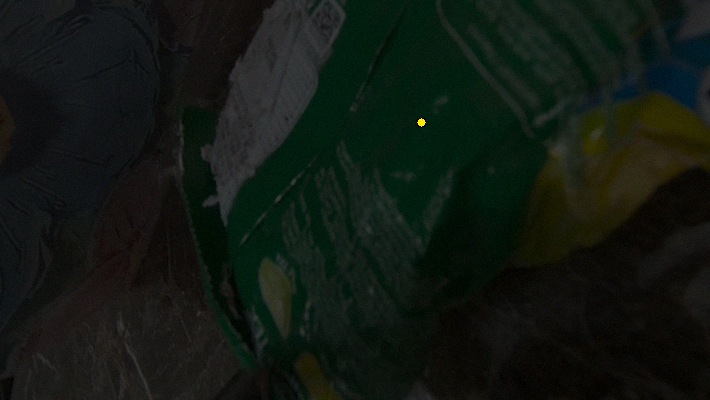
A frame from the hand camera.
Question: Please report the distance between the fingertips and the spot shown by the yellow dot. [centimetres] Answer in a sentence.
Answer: The spot shown by the yellow dot is located 6.6 centimetres from the end effector's fingertips.

